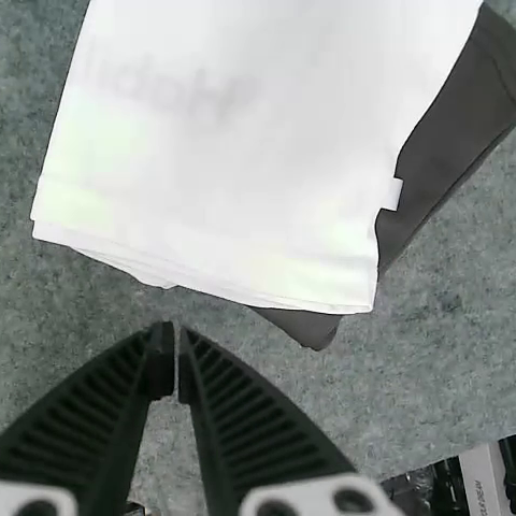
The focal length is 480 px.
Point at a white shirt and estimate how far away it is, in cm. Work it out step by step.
Pixel: (253, 141)
Opposite edges: (68, 76), (395, 164)
Apparent span = √((395 − 68)² + (164 − 76)²) = 339 px
Actual span ≈ 13.9 cm
Depth = focal length × actual span / apparent span = 480 × 13.9 / 339 = 19.7 cm
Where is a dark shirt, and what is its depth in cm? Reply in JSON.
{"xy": [457, 141], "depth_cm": 21.2}
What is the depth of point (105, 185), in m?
0.196
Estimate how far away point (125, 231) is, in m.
0.196
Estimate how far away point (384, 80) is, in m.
0.203
